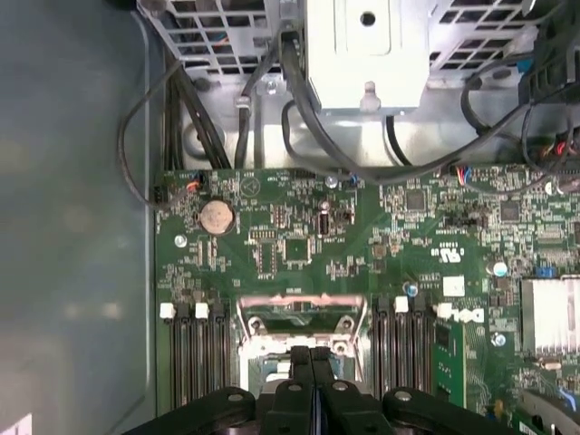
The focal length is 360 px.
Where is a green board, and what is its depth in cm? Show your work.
Position in the image: (293, 236)
Edge pixels: (156, 290), (520, 296)
Span in pixels = sqrt((520 - 156)**2 + (296 - 290)**2) = 364 px
Real span ~ 22.5 cm
Distance from the camera = focal length * real span / span in pixels = 360 * 22.5 / 364 = 22.3 cm
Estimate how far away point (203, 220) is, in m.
0.219
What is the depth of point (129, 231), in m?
0.196
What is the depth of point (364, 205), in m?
0.223
